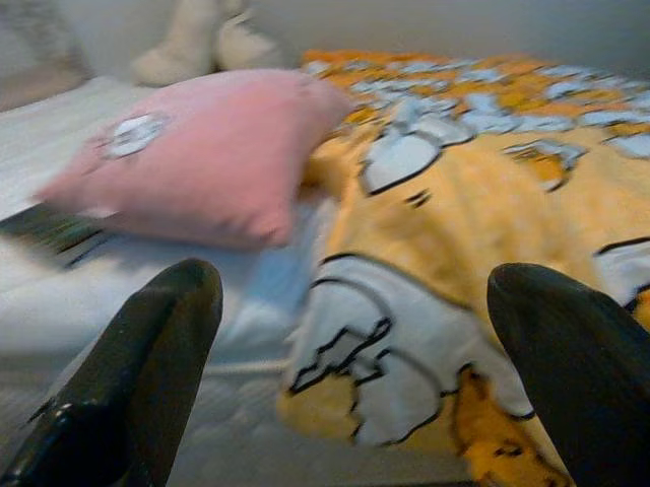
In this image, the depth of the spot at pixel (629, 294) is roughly 34.8 cm.
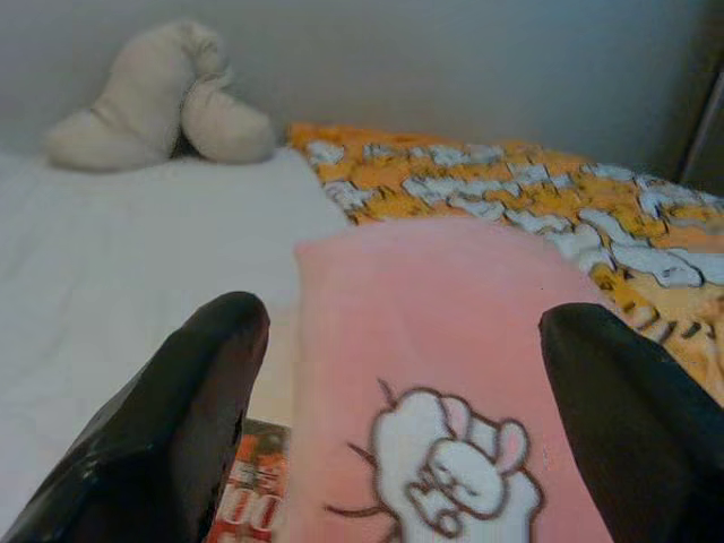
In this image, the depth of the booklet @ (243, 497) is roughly 28.7 cm.
